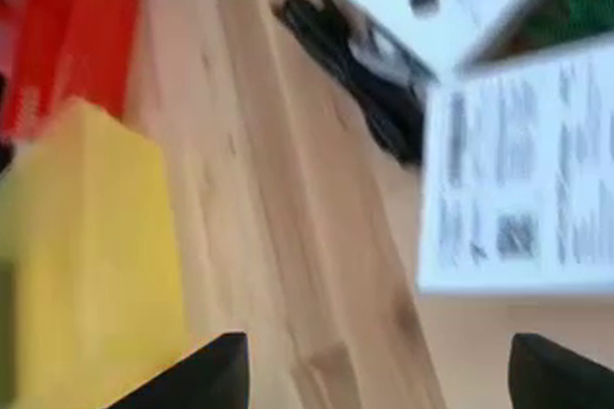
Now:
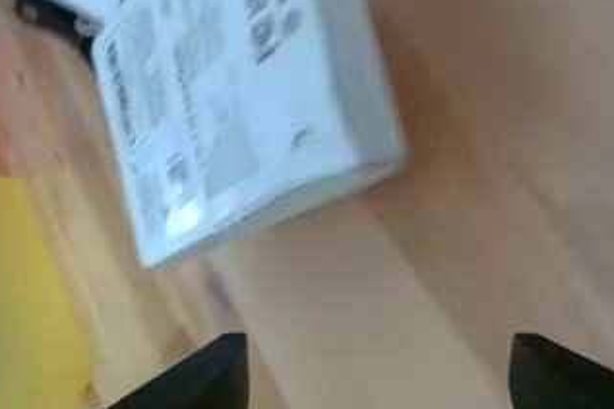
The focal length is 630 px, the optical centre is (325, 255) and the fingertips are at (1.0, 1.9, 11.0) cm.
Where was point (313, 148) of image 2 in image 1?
out of view
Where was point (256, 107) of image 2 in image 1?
out of view
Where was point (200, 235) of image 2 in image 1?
[524, 288]
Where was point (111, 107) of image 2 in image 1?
[437, 146]
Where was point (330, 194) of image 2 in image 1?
out of view
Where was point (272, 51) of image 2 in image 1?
out of view
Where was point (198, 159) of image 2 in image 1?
[559, 227]
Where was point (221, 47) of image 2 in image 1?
out of view
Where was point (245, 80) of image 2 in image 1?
out of view
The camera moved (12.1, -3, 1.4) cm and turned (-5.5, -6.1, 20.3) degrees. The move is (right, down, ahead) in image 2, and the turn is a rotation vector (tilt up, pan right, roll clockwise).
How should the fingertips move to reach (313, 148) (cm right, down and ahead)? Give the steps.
Match in image 1: out of view, so can't triangulate
Estimated depth ~ 14.1 cm
Right of the camera = (x - centre x) * depth / focal length = (313 - 325) * 14.1 / 630 = -0.3 cm
Down from the camera = (y - centre y) * depth / focal length = (148 - 255) * 14.1 / 630 = -2.4 cm
Offset = (right, down, depth) - fingertips = (-0.3, -2.4, 14.1) - (1.0, 1.9, 11.0) = (-1.3, -4.3, 3.1) cm
Between the fingers? no
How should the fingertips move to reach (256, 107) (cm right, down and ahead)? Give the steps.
Match in image 1: out of view, so can't triangulate
Estimated depth ~ 15.4 cm
Right of the camera = (x - centre x) * depth / focal length = (256 - 325) * 15.4 / 630 = -1.7 cm
Down from the camera = (y - centre y) * depth / focal length = (107 - 255) * 15.4 / 630 = -3.6 cm
Offset = (right, down, depth) - fingertips = (-1.7, -3.6, 15.4) - (1.0, 1.9, 11.0) = (-2.7, -5.5, 4.4) cm
Between the fingers? no
